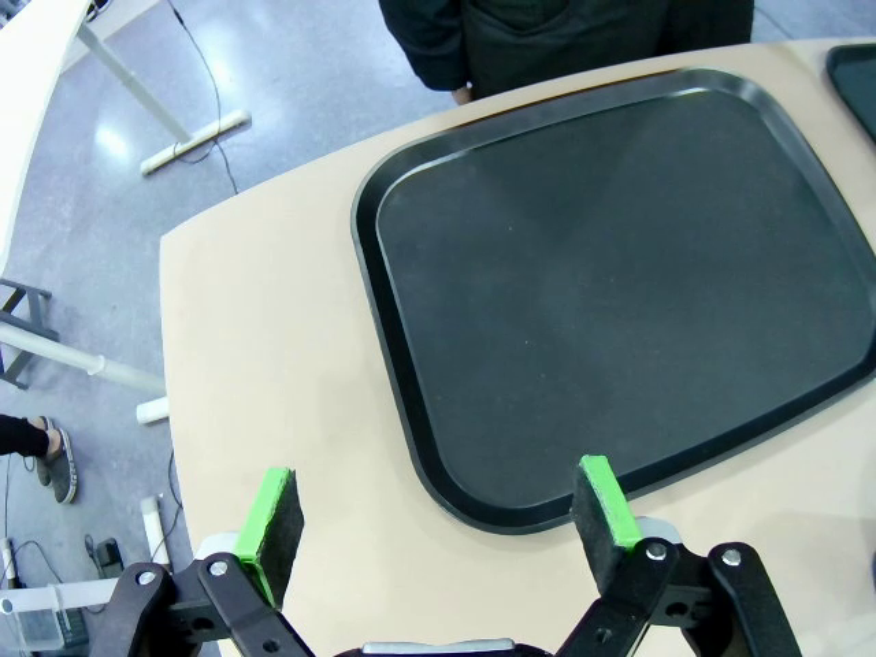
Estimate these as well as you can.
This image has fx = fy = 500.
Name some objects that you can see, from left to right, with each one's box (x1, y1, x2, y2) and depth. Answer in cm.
gray stool: [0, 279, 59, 390]; 146.6 cm
gray shoe: [36, 416, 56, 486]; 134.2 cm
gray shoe: [47, 428, 78, 504]; 131.6 cm
black tray: [353, 70, 876, 534]; 28.5 cm

